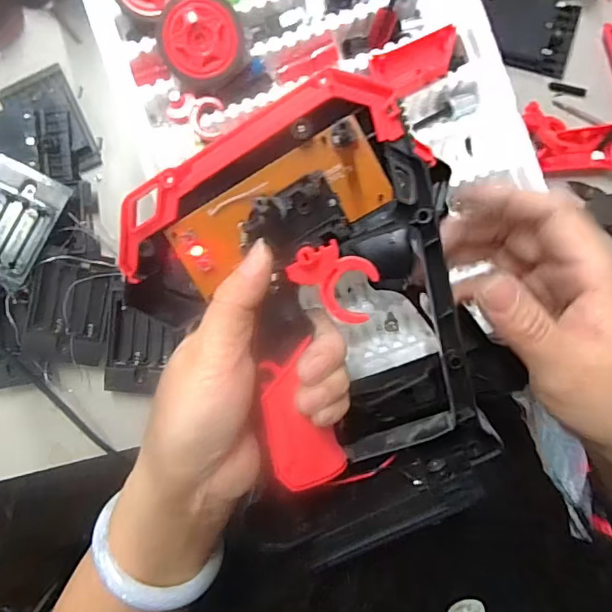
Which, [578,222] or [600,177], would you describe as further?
[600,177]

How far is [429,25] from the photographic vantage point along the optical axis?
359 mm

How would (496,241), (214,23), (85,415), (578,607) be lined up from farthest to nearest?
(85,415) > (214,23) > (578,607) > (496,241)

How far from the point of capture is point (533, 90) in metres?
0.39

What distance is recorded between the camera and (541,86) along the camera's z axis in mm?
391

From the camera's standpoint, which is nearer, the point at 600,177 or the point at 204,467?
the point at 204,467

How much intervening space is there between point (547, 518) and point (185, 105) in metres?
0.35

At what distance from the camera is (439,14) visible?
1.174ft

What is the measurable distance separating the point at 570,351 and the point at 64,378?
1.120ft

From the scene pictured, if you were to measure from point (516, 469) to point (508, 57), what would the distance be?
0.29 m

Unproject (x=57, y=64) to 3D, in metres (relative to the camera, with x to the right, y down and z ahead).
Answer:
(-0.193, -0.187, 0.381)

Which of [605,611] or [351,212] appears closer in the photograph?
[351,212]

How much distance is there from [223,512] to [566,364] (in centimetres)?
16.7

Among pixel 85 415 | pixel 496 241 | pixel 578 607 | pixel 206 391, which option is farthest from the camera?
pixel 85 415

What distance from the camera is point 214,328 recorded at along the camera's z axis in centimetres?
22.0

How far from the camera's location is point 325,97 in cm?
21.2

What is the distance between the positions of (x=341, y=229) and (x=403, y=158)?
0.04 metres

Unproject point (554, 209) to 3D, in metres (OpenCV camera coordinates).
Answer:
(0.106, -0.041, 0.224)

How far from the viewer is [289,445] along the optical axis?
0.23 metres

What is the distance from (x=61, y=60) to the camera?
38.1 cm

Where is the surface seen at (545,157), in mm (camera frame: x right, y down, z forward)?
(175, -109, 383)

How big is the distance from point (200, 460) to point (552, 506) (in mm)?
210

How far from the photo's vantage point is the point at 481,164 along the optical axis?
369 millimetres
